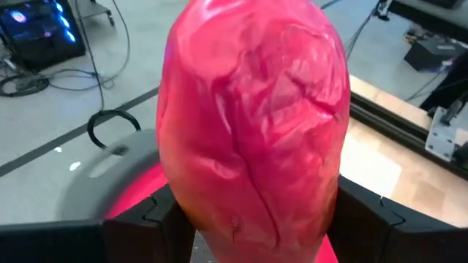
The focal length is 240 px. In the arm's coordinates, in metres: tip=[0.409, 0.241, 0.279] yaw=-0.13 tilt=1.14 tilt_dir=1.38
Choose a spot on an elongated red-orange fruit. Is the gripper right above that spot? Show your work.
Elongated red-orange fruit: at (255, 125)
Spot straight below the gripper: (257, 175)
Gap right in the picture: about -0.011 m
Gap up in the picture: about -0.020 m (measured parallel to the ground, though from here the point appears above the landing spot)
Picture right, in the arm's axes = (cos(yaw), sin(yaw)) = (cos(-0.13), sin(-0.13)) = (0.992, -0.130)
Picture up, in the arm's axes = (-sin(yaw), cos(yaw)) = (0.130, 0.992)
Move = gap right * picture right + gap up * picture up = -0.011 * (0.992, -0.130) + (-0.020) * (0.130, 0.992) = (-0.014, -0.018) m
Goal = tip + move = (0.409, 0.241) + (-0.014, -0.018) = (0.395, 0.223) m
Distance to move = sqrt((-0.014)^2 + (-0.018)^2) = 0.023 m
Lined up (within 0.02 m)? 0.023 >= 0.02, so no
